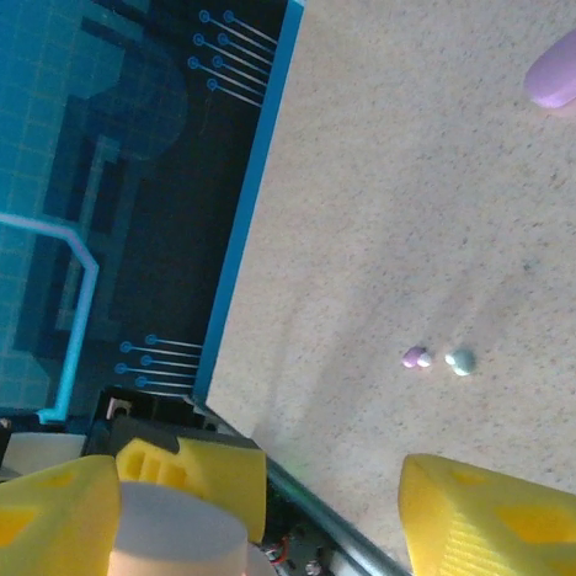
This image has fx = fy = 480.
(1) Does the right half of the photo contain more or less of the mint bud at <459, 360> than the left half?
(a) less
(b) more
Solution: b
(2) Bucketing x into two bins where bin 0 is the right half, which does the purple bud at <416, 357> fall in, column 0 or column 1?
(a) column 0
(b) column 1
Solution: a
(3) If a grasp were aimed at the exact centre of this view, on which side of the purple bud at <416, 357> would the gripper close, left or right?
(a) left
(b) right
Solution: a
